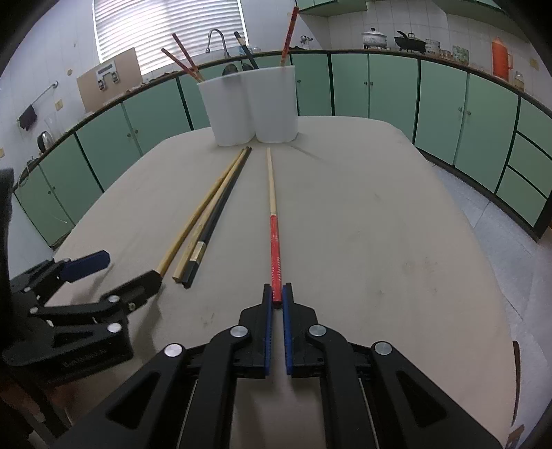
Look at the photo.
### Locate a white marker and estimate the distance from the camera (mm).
I can't find the white marker in this picture.

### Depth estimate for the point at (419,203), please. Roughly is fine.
Estimated at 173 mm.

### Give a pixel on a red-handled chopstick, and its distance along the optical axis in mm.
(274,241), 156 mm

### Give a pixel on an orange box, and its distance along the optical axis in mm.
I don't see an orange box.

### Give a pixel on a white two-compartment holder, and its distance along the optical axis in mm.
(255,106), 285 mm

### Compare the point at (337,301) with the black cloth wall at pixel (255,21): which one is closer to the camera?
There isn't a black cloth wall in this view.

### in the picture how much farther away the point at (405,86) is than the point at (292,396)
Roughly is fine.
The gap is 999 mm.

